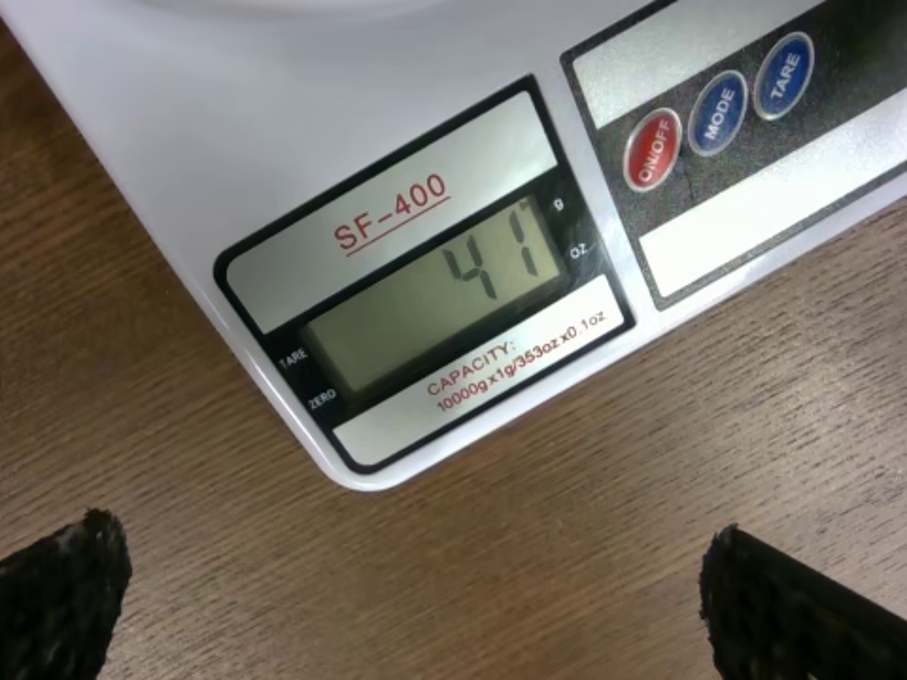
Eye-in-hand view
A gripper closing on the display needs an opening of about 1.7 centimetres.
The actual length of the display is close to 5.0 centimetres.
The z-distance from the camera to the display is 12.1 centimetres.
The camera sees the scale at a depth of 11.4 centimetres.
